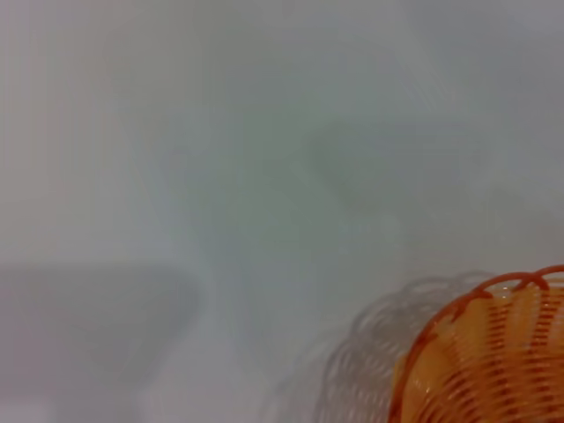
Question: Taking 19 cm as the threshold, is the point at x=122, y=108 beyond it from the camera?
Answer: Yep

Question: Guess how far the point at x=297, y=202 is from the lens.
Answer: 26.8 cm

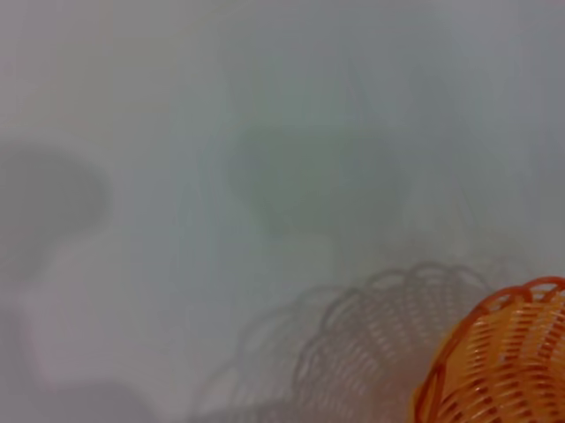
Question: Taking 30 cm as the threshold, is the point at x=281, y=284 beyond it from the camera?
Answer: Nope

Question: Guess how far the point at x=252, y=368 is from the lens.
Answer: 21.3 cm

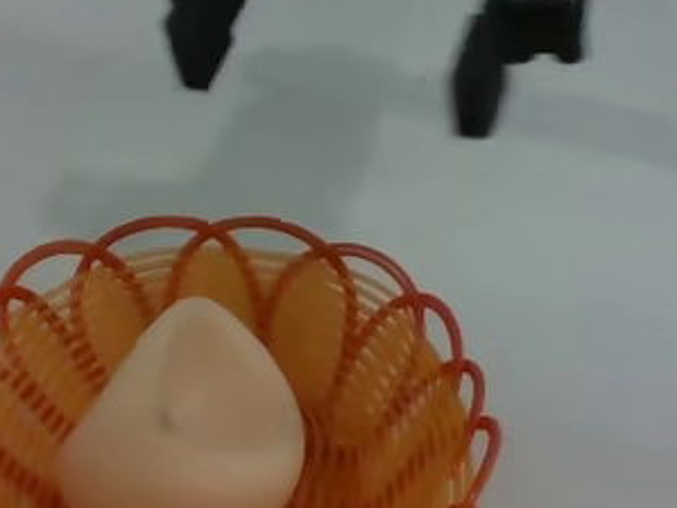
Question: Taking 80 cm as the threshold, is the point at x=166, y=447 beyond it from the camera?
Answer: Nope

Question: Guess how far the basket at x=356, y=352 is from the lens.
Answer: 39.6 cm

